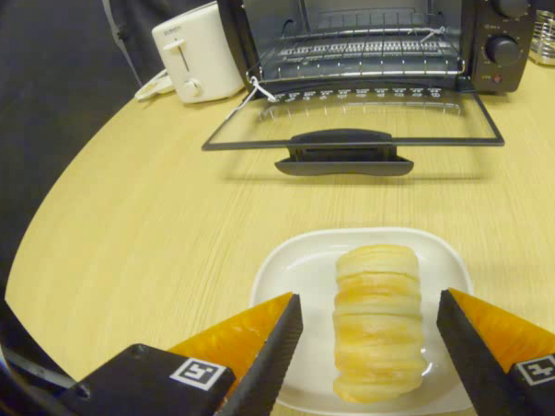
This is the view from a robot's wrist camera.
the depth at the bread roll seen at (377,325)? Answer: The camera is 12.3 cm from the bread roll seen at (377,325).
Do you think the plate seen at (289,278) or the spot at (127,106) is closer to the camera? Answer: the plate seen at (289,278)
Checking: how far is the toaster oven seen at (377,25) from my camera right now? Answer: Maybe 38.0 cm.
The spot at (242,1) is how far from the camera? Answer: Looks like 24.9 cm.
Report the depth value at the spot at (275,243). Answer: That's 22.8 cm.
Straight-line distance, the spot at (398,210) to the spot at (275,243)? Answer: They're about 9.7 cm apart.
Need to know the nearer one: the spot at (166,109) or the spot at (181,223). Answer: The spot at (181,223) is closer.
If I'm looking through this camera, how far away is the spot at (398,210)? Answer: I'd estimate 21.3 cm.
